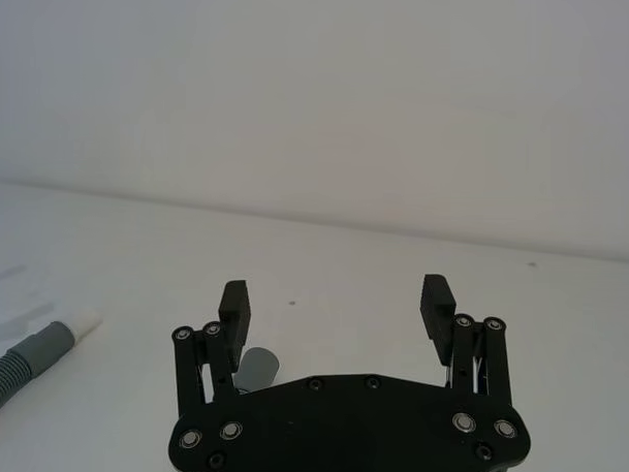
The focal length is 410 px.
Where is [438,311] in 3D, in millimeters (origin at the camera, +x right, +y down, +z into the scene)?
(49, 30, 158)

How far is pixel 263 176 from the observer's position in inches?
20.87

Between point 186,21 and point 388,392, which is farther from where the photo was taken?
point 186,21

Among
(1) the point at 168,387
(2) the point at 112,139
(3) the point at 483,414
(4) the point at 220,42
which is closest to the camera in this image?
(3) the point at 483,414

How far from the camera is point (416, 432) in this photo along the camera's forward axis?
103 millimetres

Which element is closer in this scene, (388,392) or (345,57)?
(388,392)

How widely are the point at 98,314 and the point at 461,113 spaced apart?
0.422 m

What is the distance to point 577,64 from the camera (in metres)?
0.379

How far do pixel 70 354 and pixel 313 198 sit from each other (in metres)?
0.315

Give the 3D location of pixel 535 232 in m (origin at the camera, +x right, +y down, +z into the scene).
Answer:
(0.257, -0.004, 0.465)

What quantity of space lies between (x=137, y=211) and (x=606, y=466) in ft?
1.830

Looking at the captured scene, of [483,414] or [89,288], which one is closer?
[483,414]

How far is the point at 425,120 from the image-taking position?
0.443 metres

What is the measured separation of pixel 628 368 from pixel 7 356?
46.6 centimetres

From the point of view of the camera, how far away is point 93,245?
1.616 feet

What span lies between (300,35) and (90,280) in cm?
34.6

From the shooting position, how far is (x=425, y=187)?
480 mm

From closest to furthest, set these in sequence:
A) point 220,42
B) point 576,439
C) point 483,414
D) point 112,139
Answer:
point 483,414, point 576,439, point 220,42, point 112,139

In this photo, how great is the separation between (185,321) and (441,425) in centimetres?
32.3

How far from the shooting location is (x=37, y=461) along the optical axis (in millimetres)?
268

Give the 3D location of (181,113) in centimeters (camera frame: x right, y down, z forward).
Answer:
(-16.5, -15.2, 50.5)

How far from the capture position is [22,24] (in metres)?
0.484

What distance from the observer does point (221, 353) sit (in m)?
0.144
